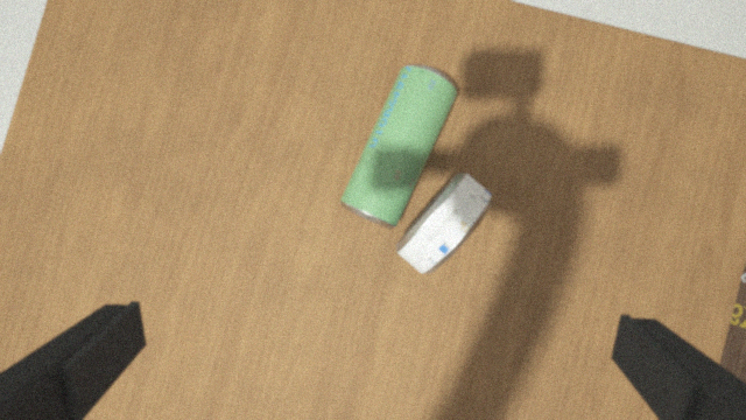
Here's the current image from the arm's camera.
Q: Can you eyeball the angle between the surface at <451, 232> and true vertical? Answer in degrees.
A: About 83 degrees
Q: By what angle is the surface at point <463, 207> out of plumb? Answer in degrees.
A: About 69 degrees
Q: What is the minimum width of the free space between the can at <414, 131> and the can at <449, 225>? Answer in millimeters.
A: About 9 mm
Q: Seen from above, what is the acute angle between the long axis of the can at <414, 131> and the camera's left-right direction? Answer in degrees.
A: About 65 degrees
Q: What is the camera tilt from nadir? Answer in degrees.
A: About 3 degrees
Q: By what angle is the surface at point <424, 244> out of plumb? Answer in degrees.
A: About 56 degrees
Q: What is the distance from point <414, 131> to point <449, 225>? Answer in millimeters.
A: About 86 mm
